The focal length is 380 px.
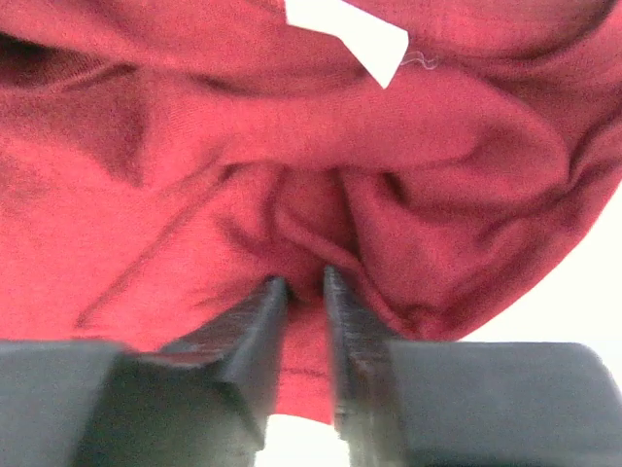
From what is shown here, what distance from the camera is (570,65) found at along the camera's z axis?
0.112 m

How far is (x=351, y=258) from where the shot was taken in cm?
13.7

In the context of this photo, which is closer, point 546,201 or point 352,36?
point 352,36

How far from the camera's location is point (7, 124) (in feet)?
0.368

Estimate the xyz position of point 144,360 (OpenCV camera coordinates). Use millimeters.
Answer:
(-17, 12, 36)

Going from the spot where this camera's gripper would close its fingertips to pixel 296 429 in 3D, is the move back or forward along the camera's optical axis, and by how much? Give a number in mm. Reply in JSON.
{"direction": "forward", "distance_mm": 24}

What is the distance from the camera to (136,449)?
0.035 metres

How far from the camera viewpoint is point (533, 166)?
0.410ft

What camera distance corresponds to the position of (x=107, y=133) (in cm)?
11.7

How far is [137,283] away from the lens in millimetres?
140

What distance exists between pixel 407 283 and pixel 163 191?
88 millimetres

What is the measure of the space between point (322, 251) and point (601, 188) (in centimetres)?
9.8

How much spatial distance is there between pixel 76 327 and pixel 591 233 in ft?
0.695

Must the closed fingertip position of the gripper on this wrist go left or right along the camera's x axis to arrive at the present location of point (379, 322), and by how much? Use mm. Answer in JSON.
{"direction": "right", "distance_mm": 20}

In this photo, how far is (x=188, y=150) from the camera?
11.6cm

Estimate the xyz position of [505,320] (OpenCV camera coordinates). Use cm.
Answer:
(8.1, 3.9, 16.5)

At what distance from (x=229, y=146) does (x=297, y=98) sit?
2.6 centimetres

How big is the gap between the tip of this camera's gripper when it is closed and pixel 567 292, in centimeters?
11.4

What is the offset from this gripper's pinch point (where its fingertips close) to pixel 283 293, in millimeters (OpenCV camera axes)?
(-6, 2, -25)

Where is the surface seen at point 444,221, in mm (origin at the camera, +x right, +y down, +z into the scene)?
(43, -3, 131)

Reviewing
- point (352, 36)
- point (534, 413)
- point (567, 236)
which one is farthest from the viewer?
point (567, 236)

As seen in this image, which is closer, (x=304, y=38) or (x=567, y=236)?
(x=304, y=38)

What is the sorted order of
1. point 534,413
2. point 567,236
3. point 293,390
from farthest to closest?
point 293,390
point 567,236
point 534,413

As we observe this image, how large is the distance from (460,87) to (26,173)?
0.140m

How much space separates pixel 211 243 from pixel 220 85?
5.2 centimetres

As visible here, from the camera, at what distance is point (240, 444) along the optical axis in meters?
0.071

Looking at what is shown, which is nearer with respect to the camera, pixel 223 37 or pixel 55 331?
pixel 223 37
